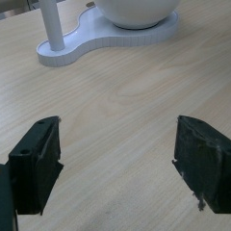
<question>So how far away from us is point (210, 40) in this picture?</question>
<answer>31.5 centimeters</answer>
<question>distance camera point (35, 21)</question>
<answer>39.2 centimeters</answer>
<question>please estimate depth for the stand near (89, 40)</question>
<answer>29.3 centimeters</answer>
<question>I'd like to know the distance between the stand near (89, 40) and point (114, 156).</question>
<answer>18.7 centimeters</answer>
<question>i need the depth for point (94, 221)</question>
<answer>13.6 centimeters</answer>
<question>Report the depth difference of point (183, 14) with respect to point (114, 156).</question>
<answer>21.8 centimeters</answer>
